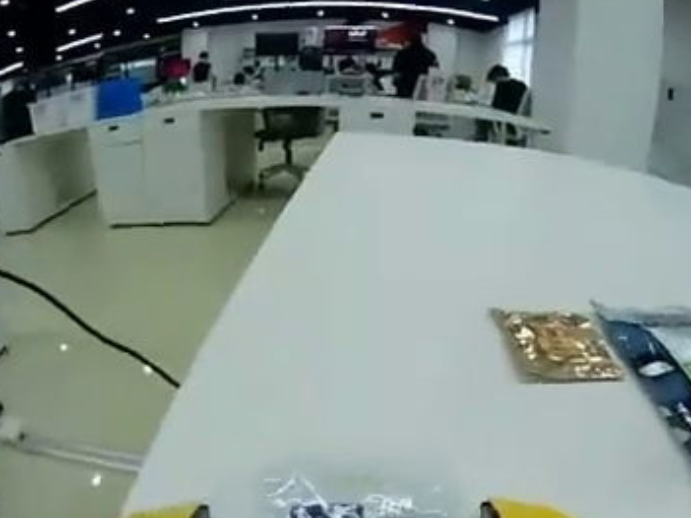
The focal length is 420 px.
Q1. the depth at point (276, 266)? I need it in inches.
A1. 10.3 in

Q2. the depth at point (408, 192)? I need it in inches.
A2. 17.2 in

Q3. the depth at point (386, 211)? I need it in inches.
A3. 14.7 in

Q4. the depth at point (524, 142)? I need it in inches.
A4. 107.7 in

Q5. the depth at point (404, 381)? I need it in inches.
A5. 6.5 in

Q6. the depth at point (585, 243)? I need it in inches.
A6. 13.1 in

